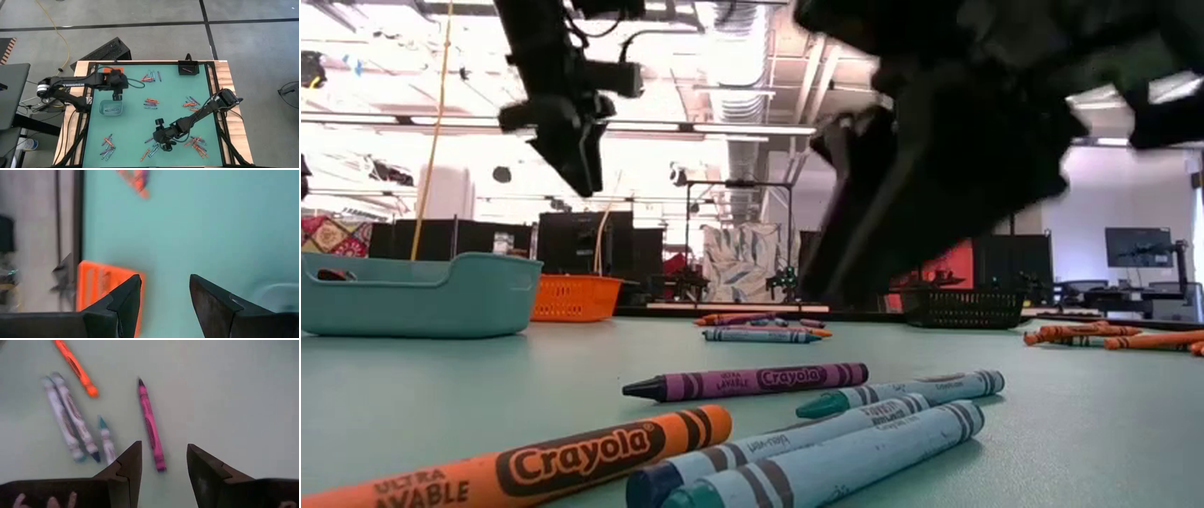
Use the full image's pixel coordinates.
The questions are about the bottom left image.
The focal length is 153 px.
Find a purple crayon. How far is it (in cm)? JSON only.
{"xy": [150, 426], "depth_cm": 14.1}
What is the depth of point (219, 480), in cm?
6.5
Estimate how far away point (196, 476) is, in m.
0.088
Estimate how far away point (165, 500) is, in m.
0.132
